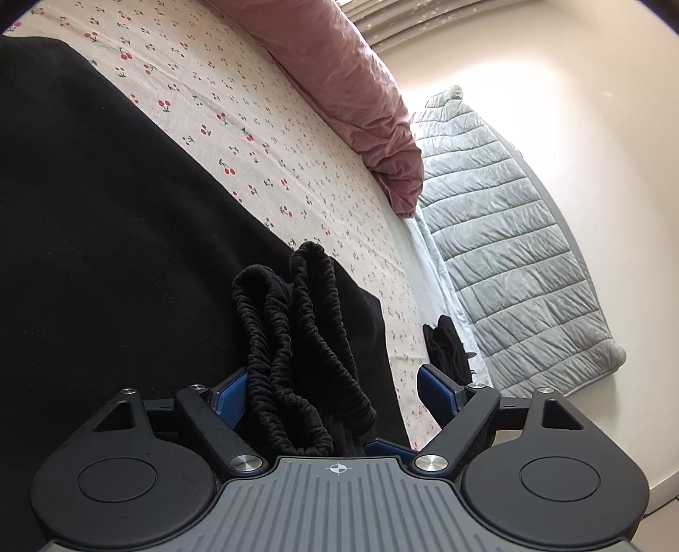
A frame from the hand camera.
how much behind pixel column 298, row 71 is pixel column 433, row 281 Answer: Subtracting the depth of pixel column 298, row 71 from that of pixel column 433, row 281 gives 0.548 metres.
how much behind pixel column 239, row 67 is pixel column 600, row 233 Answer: Subtracting the depth of pixel column 239, row 67 from that of pixel column 600, row 233 gives 0.702 metres.
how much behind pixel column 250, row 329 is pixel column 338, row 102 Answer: Subtracting the depth of pixel column 250, row 329 from that of pixel column 338, row 102 gives 0.503 metres.
